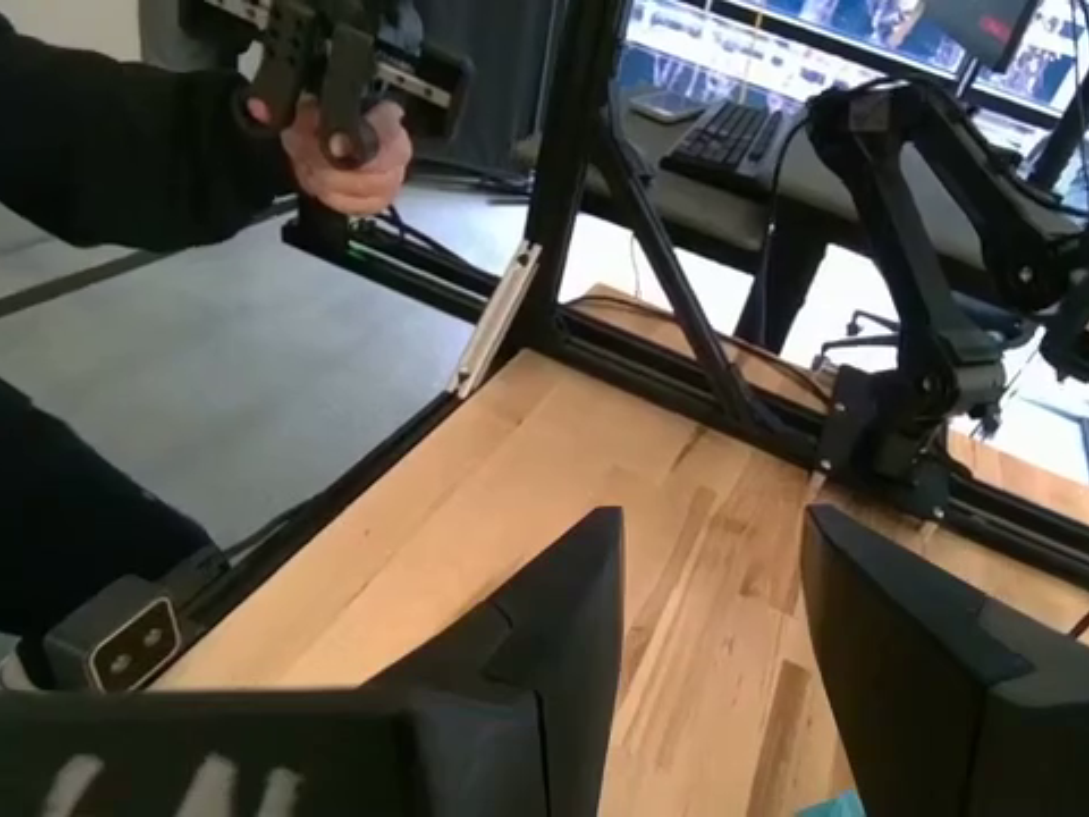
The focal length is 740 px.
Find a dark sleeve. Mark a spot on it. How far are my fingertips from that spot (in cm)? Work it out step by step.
Where the fingertips would meet: pixel (724, 535), depth ≈ 10.9 cm
Dark sleeve: pixel (107, 144), depth ≈ 46.1 cm
Ahead = object depth - fingertip depth = 46.1 - 10.9 = 35.2 cm
Right of the fingertips ≈ -35.8 cm
Down from the fingertips ≈ -18.8 cm
Total distance = √(ahead² + right² + down²) = √(35.2² + (-35.8)² + (-18.8)²) = 53.6 cm
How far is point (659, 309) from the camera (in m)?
0.861
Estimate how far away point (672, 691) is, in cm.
46.4
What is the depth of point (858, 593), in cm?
8.2
